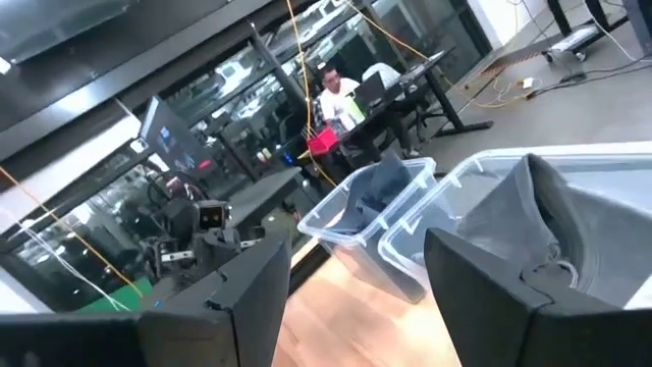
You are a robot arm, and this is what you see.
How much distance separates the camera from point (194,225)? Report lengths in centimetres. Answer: The depth is 57.8 cm.
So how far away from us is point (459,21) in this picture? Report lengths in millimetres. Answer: I'd estimate 5105 mm.
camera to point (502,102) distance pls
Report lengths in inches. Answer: The depth is 131.9 in.
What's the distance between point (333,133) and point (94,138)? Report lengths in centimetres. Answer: 267.1 cm
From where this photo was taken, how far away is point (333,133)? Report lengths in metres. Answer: I'd say 2.603 m.
